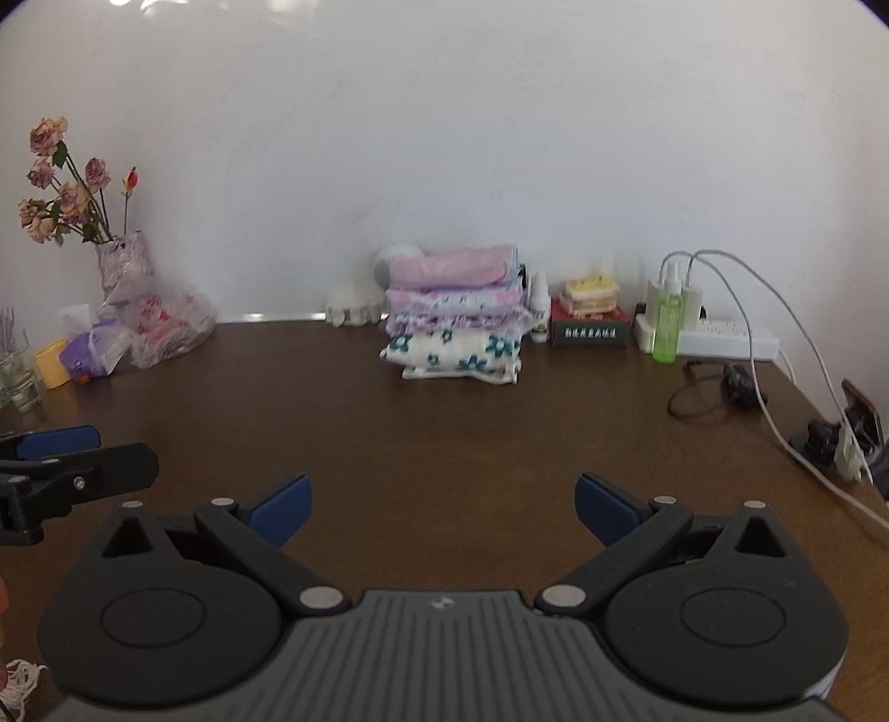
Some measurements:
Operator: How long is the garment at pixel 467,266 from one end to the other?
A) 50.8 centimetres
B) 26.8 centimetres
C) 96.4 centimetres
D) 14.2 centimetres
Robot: D)
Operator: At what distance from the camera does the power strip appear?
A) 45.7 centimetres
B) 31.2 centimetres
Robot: A)
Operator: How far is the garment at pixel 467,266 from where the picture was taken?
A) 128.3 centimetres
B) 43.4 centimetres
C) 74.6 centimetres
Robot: B)
